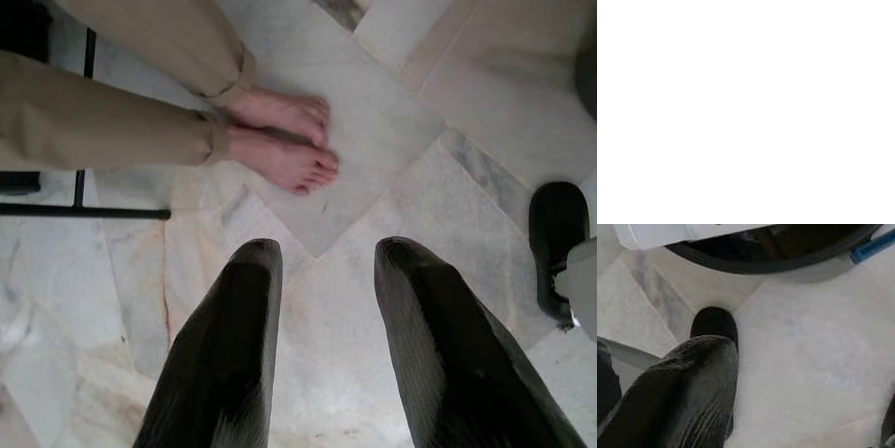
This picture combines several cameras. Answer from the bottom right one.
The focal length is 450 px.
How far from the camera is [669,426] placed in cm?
6.8

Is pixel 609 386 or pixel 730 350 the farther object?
pixel 609 386

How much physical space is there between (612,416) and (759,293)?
0.586 m

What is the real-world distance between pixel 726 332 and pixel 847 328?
0.171 m

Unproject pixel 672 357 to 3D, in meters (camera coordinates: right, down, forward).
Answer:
(-0.013, 0.004, 0.087)

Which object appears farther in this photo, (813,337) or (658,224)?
(813,337)

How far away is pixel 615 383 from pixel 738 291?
1.091 feet

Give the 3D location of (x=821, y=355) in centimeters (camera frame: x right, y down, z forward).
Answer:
(10.7, 2.8, 62.6)

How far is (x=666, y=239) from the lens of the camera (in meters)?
0.380

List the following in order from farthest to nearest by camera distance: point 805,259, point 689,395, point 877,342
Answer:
point 877,342 → point 805,259 → point 689,395

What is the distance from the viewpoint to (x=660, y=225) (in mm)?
377

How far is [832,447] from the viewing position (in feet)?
2.046

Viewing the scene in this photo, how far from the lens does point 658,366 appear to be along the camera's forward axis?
8.2 cm

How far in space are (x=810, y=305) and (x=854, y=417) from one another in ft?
0.553

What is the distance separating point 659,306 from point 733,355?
23.99 inches

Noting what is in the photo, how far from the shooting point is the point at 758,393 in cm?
65.4

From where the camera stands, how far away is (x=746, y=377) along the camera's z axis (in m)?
0.657

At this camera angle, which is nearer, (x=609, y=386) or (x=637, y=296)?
(x=609, y=386)

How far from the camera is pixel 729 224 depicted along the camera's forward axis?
1.376 feet

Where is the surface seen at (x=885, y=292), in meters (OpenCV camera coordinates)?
(0.193, -0.060, 0.598)

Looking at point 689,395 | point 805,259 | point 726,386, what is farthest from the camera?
point 805,259

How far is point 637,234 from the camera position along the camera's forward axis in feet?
1.178

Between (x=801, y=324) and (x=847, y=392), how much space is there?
11.5 cm
